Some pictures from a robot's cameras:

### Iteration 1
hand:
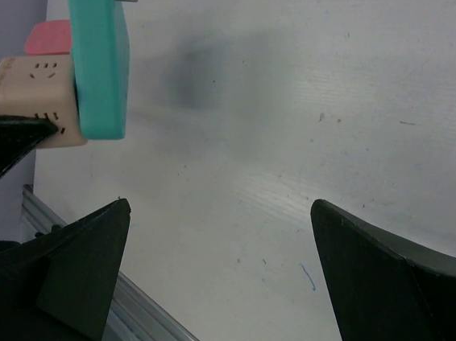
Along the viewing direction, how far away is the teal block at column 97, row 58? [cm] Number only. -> 22.3
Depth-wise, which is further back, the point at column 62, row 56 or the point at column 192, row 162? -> point at column 192, row 162

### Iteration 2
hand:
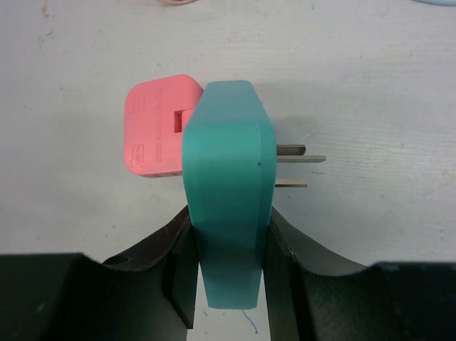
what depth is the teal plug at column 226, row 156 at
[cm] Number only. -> 8.9
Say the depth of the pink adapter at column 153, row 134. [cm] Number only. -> 17.8

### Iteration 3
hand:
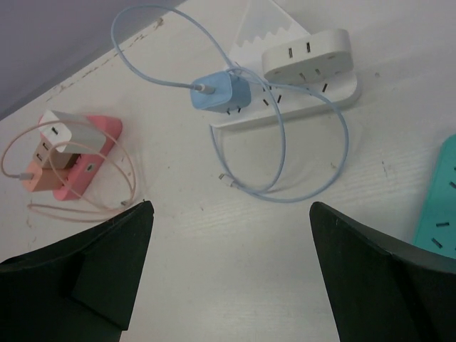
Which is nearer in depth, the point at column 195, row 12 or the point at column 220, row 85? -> point at column 220, row 85

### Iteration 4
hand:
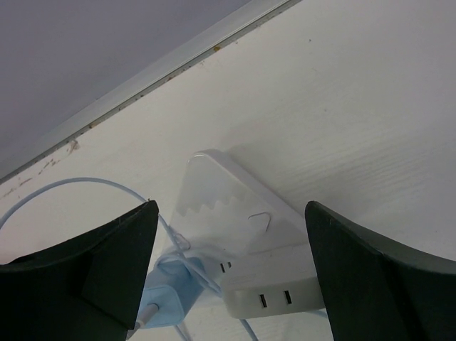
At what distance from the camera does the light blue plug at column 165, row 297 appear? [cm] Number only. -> 17.1
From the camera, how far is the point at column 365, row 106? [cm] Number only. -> 21.1
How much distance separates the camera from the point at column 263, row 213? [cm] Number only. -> 18.8
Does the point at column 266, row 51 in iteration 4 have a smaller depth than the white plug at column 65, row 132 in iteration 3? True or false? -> True.
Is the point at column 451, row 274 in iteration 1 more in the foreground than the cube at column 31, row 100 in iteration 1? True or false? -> True.

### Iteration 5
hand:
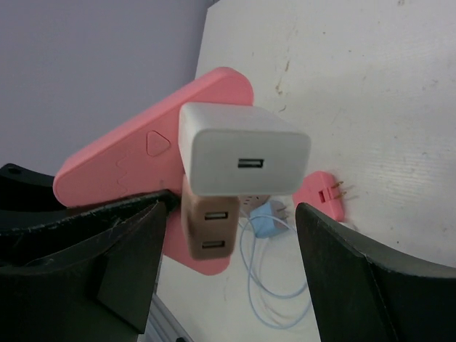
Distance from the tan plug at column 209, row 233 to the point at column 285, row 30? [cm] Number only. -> 40.4
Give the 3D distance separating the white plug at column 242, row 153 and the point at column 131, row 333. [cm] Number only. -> 7.7
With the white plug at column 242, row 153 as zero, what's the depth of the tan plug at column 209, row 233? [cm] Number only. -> 2.9

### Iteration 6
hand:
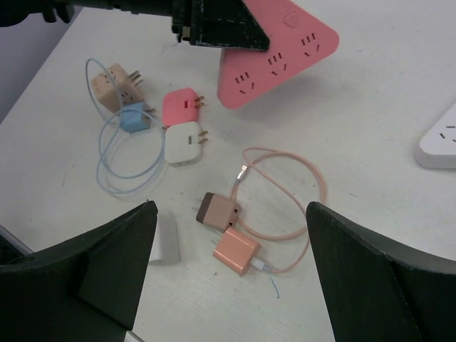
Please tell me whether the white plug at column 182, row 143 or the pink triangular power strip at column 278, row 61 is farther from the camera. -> white plug
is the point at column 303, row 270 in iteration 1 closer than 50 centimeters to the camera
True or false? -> True.
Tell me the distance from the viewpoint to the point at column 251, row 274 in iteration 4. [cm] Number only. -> 15.6
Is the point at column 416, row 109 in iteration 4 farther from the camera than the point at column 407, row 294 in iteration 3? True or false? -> True.
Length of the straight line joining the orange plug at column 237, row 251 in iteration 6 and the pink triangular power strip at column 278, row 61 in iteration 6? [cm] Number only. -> 21.7
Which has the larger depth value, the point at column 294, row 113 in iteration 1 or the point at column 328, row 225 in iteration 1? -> point at column 294, row 113 in iteration 1
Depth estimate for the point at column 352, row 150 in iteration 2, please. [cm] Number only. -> 22.5
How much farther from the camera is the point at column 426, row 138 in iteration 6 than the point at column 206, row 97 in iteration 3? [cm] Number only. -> 5.8
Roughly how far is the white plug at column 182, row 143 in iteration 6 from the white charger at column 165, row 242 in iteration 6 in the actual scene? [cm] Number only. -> 14.5
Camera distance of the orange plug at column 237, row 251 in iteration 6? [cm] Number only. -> 32.3
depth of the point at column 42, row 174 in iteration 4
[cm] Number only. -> 32.0
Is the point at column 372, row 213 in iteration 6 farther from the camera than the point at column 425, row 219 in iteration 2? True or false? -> True.
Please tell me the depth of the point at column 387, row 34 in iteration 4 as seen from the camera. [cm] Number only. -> 20.9
